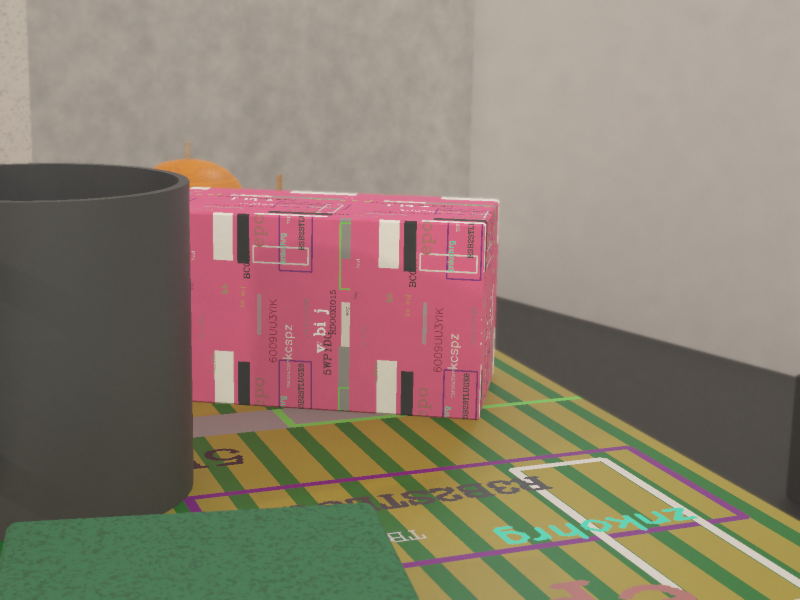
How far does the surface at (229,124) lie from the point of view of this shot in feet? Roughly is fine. ~13ft
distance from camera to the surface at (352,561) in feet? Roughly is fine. ~1ft
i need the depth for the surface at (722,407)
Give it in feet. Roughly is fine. ~11ft
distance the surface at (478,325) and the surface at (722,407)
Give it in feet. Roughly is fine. ~10ft
